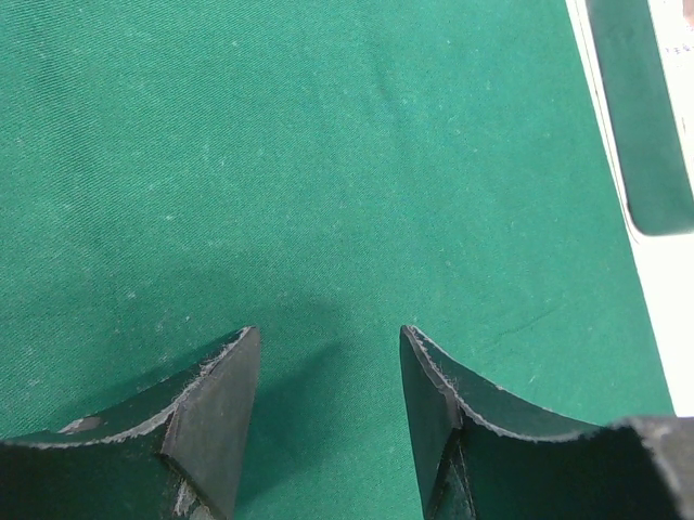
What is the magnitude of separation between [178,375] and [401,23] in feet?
0.622

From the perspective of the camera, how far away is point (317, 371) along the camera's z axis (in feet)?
0.534

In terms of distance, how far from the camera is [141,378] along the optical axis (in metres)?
0.132

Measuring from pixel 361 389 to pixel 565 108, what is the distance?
223mm

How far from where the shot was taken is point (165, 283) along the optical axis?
139 mm

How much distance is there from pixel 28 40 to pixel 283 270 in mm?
106

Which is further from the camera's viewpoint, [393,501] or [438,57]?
[438,57]

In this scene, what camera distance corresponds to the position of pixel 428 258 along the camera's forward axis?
197 mm

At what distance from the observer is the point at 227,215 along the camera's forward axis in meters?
0.151

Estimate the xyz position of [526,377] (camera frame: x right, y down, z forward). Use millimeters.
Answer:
(91, 60, 222)

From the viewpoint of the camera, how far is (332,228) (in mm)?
173

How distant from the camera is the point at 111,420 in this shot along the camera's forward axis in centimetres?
7.3

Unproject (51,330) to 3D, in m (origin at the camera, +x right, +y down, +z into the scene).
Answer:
(-0.088, 0.020, 0.122)

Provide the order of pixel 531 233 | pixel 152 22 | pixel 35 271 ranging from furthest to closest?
pixel 531 233 > pixel 152 22 > pixel 35 271

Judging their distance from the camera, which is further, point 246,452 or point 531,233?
point 531,233

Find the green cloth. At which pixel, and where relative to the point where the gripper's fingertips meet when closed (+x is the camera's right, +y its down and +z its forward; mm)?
(325,163), offset (-3, -66, 26)

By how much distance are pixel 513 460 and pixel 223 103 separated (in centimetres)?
14.9

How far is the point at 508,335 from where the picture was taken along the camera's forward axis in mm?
218
